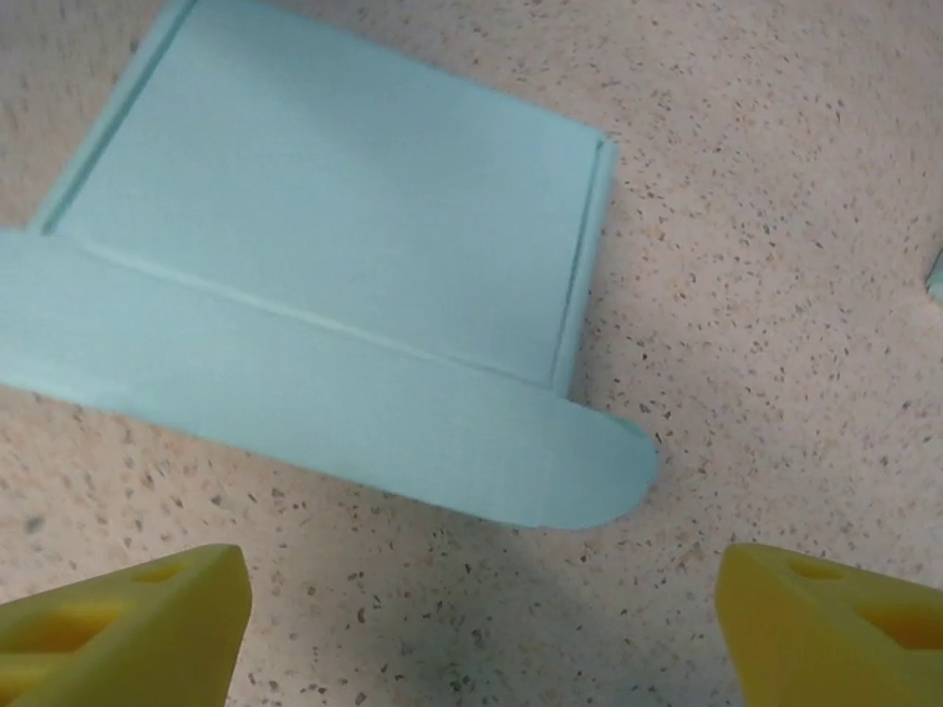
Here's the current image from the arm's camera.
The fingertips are 3.8 inches off the floor.
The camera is 7.6 inches above the floor.
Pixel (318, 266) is 1.6 inches above the floor.
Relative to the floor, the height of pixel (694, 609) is 0.0 inches.
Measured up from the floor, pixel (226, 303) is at 1.7 inches.
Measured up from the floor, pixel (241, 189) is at 1.6 inches.
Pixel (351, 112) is 1.6 inches above the floor.
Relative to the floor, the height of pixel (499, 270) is 1.6 inches.
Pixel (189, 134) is 1.6 inches above the floor.
